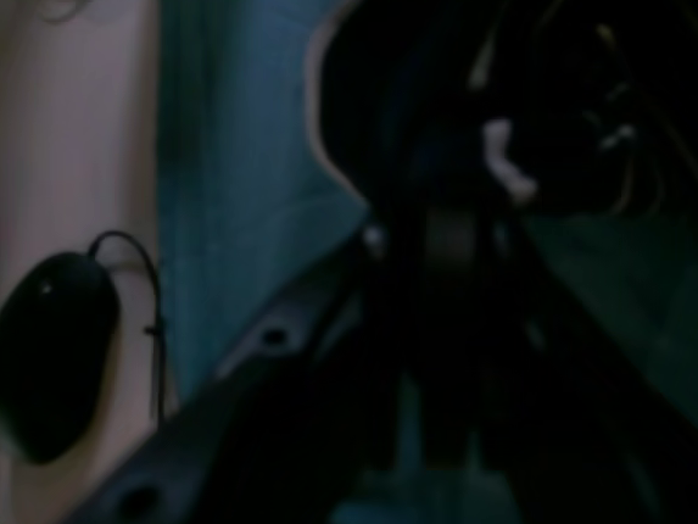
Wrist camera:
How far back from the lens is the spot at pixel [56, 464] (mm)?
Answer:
around 358 millimeters
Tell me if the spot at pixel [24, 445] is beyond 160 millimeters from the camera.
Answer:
yes
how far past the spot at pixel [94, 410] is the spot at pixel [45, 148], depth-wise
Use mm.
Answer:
around 64 millimeters
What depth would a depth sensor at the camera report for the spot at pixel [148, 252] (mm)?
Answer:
around 345 millimeters
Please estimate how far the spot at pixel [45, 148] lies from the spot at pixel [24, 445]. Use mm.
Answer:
around 170 millimeters
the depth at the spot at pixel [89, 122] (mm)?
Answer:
around 392 millimeters
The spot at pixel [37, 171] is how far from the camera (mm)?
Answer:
around 413 millimeters
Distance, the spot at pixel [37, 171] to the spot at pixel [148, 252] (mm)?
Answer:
around 115 millimeters
